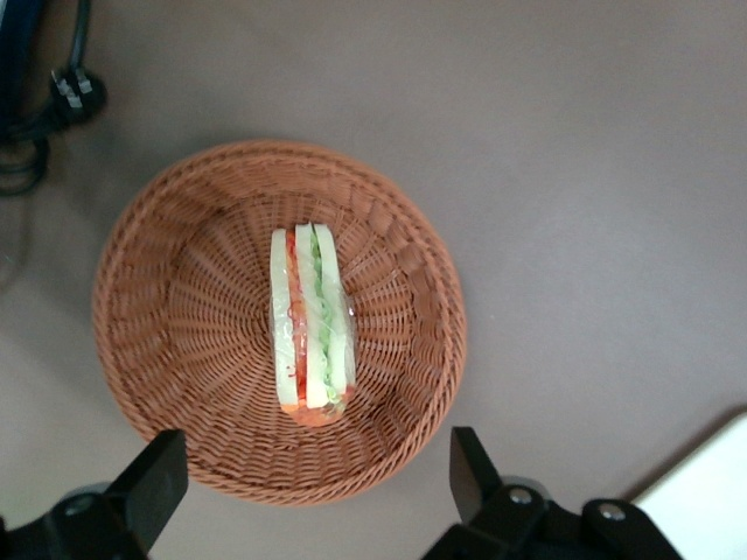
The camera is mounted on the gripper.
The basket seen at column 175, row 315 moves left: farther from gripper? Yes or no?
Yes.
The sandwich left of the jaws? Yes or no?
Yes.
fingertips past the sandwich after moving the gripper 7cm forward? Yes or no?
No.
